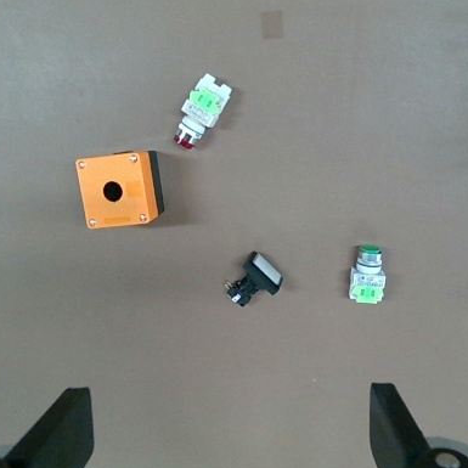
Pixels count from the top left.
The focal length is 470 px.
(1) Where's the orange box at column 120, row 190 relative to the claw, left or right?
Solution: Hmm, left.
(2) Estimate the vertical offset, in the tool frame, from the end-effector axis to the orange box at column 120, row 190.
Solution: It's 6.1 centimetres up in the gripper's frame.
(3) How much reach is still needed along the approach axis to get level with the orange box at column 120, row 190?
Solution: Roughly 34.8 centimetres.
